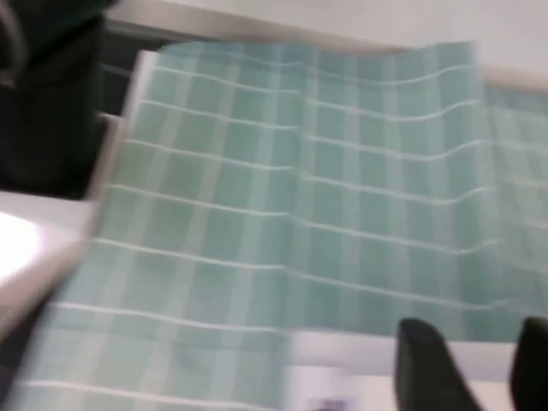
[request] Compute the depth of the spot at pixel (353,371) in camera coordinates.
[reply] 275 millimetres
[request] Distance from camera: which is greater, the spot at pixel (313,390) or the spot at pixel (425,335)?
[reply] the spot at pixel (313,390)
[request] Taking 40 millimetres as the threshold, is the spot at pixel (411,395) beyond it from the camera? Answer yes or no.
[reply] yes
